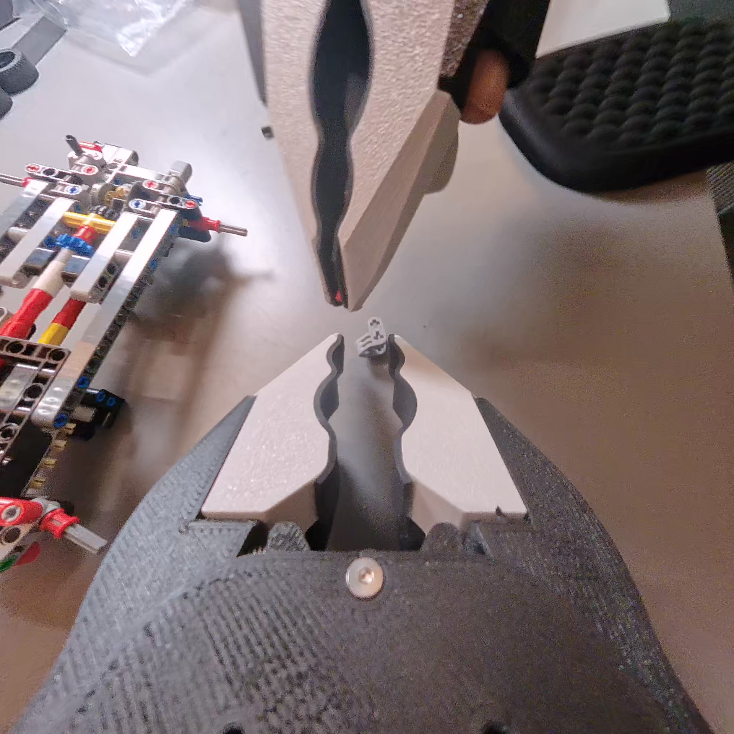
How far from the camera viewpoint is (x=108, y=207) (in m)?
0.16

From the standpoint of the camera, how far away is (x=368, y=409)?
0.513 feet

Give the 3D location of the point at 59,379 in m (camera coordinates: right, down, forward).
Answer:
(-0.121, 0.005, 0.121)

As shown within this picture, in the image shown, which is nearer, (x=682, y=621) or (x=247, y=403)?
(x=247, y=403)

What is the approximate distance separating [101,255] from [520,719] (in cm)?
20.5

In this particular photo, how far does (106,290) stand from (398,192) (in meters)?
0.15

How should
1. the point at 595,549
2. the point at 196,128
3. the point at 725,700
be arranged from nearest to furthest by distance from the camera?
the point at 595,549 → the point at 725,700 → the point at 196,128

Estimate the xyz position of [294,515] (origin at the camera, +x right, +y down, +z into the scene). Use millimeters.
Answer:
(-16, 33, 67)

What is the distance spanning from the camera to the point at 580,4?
10.72 inches

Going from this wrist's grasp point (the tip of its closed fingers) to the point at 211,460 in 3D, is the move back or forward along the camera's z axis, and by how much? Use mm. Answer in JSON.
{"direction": "back", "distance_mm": 78}

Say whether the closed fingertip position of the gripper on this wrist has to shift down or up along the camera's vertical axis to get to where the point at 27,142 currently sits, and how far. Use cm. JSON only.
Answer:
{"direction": "up", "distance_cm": 17.1}

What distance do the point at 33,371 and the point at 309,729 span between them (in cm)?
15.7

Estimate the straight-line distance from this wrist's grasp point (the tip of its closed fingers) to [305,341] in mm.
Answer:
40

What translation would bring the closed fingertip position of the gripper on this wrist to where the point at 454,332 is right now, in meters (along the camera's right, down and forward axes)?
(0.048, -0.005, 0.016)

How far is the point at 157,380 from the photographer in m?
0.17

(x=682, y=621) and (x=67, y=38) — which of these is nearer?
(x=682, y=621)

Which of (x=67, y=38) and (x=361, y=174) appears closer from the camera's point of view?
(x=361, y=174)

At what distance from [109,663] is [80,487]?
0.503ft

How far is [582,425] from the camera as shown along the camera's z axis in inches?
5.78

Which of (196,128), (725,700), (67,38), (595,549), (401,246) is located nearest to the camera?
(595,549)

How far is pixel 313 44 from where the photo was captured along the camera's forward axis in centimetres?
8.4

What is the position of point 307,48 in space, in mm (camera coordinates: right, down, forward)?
(-16, -88, 85)

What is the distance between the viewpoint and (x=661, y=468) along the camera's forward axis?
0.452 feet

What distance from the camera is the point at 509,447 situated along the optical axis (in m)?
0.08

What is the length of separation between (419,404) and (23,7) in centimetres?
58.8

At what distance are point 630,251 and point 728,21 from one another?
0.21 m

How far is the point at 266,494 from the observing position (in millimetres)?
67
